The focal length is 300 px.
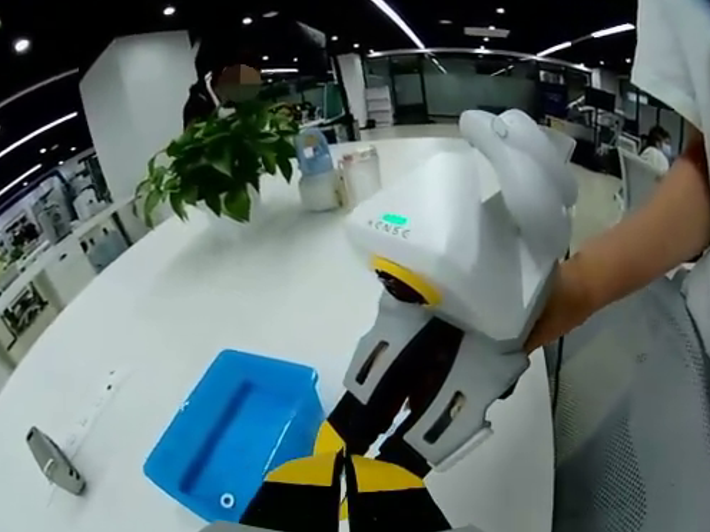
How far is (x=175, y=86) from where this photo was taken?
7.354ft

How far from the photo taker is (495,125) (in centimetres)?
8.0

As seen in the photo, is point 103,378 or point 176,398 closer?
point 176,398

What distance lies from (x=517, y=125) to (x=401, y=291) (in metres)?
0.067

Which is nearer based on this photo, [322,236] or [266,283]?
[266,283]

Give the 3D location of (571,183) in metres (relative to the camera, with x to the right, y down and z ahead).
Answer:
(0.067, -0.028, 0.075)

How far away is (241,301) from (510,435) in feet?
1.398

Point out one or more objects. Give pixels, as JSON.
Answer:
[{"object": "mesh chair", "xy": [631, 481]}]

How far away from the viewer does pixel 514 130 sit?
0.074m

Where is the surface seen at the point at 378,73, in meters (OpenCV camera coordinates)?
(0.468, -3.756, 4.983)

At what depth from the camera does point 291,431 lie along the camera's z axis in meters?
0.226

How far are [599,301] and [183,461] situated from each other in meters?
0.374

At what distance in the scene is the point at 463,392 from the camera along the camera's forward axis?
0.381ft

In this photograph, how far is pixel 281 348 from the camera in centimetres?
36.6

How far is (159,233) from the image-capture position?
0.887 m

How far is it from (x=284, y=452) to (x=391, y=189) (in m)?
0.224

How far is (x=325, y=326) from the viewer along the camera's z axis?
0.390 meters

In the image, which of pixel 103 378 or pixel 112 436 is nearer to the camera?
pixel 112 436
